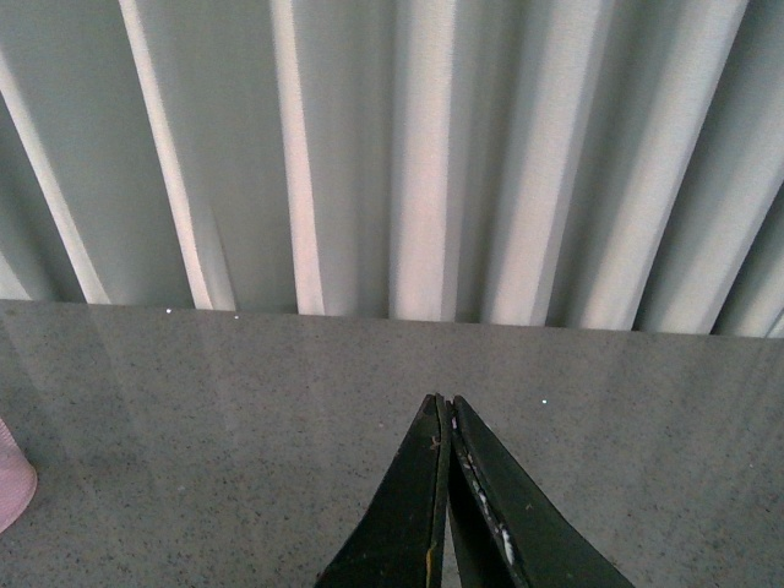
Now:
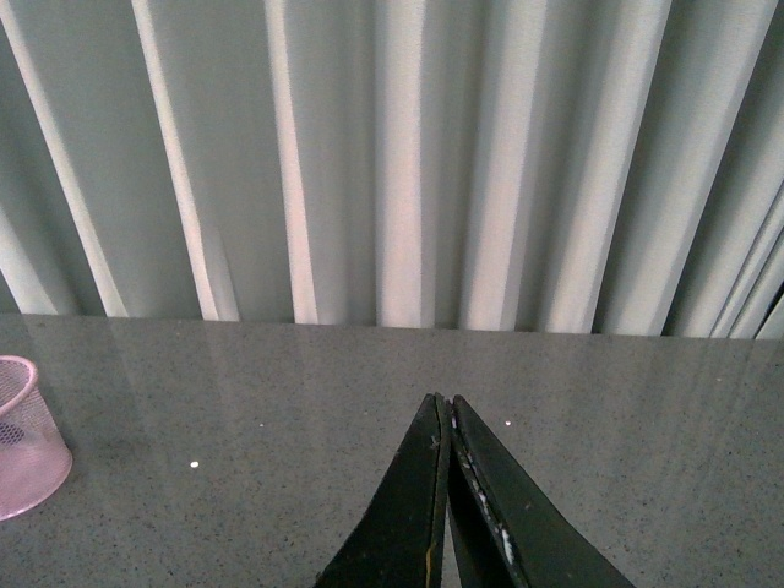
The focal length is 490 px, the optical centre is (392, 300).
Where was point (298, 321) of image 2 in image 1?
[302, 312]
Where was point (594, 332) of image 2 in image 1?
[635, 329]
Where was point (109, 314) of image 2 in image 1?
[89, 300]
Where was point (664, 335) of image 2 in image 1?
[714, 333]
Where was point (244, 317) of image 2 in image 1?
[241, 306]
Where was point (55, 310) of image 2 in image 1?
[28, 295]
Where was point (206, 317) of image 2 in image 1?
[198, 306]
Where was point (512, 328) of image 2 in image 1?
[543, 324]
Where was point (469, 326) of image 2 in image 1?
[495, 320]
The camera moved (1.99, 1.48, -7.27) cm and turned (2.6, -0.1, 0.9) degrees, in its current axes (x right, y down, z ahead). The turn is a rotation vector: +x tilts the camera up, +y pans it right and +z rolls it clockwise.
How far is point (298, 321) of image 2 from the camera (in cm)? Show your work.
Same point in image 1: (302, 312)
Lens distortion: small
Corrected for the turn = (302, 312) rotated by (-2.6, 0.1, -0.9) degrees = (303, 336)
Disparity in y = 336 - 321 = 15 px
Pixels from centre = 336 - 300 = 36 px
Depth = (focal length * move down - pixels from centre * move ahead) / disparity = (490 * 1.48 - 36 * (-7.27)) / 15 = (725.2 - (-261.72)) / 15 = 986.92 / 15 = 65.8 cm
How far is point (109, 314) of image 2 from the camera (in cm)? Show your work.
Same point in image 1: (89, 300)
Lens distortion: small
Corrected for the turn = (89, 300) rotated by (-2.6, 0.1, -0.9) degrees = (90, 327)
Disparity in x = 90 - 109 = -19 px
Pixels from centre = 90 - 392 = -302 px
Depth = (focal length * move right - pixels from centre * move ahead) / disparity = (490 * 1.99 - (-302) * (-7.27)) / (-19) = (975.1 - 2195.54) / (-19) = -1220.44 / (-19) = 64.2 cm
